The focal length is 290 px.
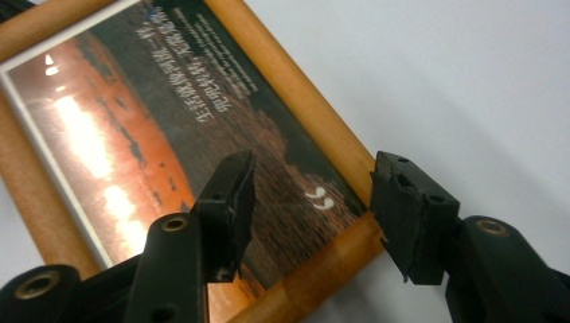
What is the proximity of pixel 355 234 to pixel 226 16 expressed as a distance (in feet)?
0.388

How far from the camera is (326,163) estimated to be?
0.112 meters

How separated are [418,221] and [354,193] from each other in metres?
0.035

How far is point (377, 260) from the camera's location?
0.402 feet

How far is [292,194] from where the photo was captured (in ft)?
0.350

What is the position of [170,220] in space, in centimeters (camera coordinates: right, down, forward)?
(-2.7, 1.4, 6.9)

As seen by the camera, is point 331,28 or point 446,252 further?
point 331,28

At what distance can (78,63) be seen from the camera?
136 mm

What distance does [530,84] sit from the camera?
15.0cm

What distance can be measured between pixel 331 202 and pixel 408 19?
0.468ft

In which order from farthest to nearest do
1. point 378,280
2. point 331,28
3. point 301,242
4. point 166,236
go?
point 331,28
point 378,280
point 301,242
point 166,236

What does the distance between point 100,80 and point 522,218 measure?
195 millimetres

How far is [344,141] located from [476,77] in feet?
0.328

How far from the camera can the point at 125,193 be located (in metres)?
0.111

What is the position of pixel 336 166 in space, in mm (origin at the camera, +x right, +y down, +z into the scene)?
(20, 2, 110)

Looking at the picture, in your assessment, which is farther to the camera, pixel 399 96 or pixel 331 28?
pixel 331 28

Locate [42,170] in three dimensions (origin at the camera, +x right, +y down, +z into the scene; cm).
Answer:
(-9.5, 0.4, 11.3)

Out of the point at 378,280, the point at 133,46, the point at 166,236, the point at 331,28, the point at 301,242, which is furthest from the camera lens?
the point at 331,28

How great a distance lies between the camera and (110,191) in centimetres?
11.1

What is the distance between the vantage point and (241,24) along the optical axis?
0.140 m

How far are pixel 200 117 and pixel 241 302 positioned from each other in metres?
0.074

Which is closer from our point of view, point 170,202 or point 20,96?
point 170,202

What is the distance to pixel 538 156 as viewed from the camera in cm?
13.3
